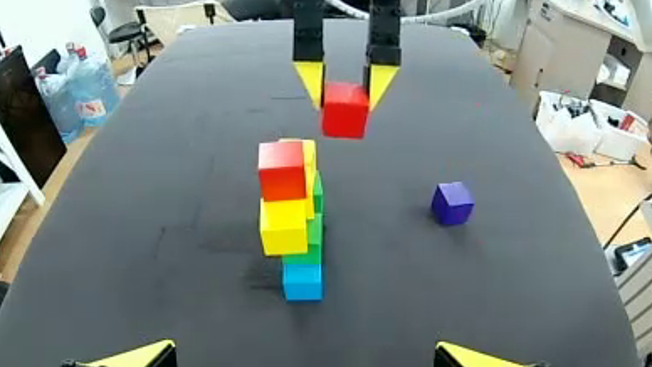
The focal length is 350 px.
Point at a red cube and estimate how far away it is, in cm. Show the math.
Pixel: (345, 110)
Opposite edges: (321, 110), (368, 110)
Apparent span = 368 - 321 = 47 px
Real span ~ 3.2 cm
Distance from the camera = focal length * real span / apparent span = 350 * 3.2 / 47 = 23.8 cm
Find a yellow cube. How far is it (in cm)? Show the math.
Pixel: (281, 226)
Opposite edges: (283, 202), (283, 255)
Apparent span = 255 - 202 = 53 px
Real span ~ 3.6 cm
Distance from the camera = focal length * real span / apparent span = 350 * 3.6 / 53 = 23.8 cm
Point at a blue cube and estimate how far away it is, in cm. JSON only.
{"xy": [304, 285], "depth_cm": 27.6}
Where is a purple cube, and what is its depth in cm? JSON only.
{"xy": [452, 202], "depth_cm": 31.7}
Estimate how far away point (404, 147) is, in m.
0.418
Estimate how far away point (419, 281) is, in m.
0.299
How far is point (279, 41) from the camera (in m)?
0.651
